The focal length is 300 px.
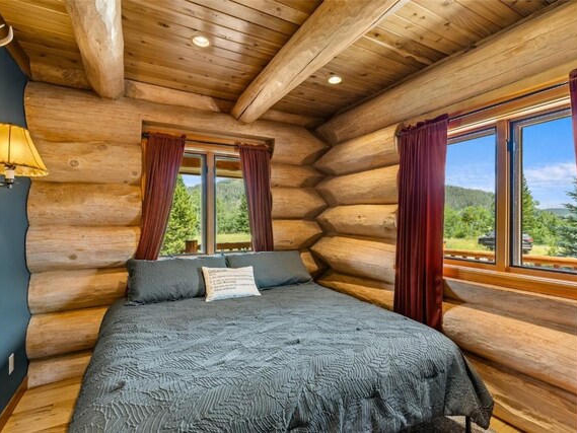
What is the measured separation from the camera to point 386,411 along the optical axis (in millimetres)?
1505

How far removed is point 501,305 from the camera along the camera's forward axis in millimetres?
2100

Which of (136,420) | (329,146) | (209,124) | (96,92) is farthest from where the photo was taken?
(329,146)

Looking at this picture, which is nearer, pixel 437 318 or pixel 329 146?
pixel 437 318

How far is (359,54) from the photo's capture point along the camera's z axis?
2456 mm

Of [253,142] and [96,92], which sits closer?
[96,92]

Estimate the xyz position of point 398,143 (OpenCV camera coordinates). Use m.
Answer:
(1.03, -0.69, 2.86)

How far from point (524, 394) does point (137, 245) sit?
3.24 m

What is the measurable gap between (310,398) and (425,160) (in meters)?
2.04

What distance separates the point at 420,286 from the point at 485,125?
4.52 feet

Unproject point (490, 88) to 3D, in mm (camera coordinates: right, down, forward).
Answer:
(1431, -907, 2153)

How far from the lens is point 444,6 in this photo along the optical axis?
188 cm

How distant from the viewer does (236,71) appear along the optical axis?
9.02ft

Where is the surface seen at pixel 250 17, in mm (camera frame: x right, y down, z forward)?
(-247, -1308, 2005)

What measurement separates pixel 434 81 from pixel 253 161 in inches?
79.2

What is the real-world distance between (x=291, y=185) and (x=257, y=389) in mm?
2798

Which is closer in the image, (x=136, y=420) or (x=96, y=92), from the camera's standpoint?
(x=136, y=420)

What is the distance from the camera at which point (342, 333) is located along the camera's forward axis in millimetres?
1857

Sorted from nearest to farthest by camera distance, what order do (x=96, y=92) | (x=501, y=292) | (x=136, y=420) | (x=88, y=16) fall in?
(x=136, y=420), (x=88, y=16), (x=501, y=292), (x=96, y=92)

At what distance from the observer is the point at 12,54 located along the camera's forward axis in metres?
2.23

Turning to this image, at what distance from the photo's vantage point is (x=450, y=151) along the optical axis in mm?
2723

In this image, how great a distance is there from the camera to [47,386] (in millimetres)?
2524

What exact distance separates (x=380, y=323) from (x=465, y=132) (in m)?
1.75
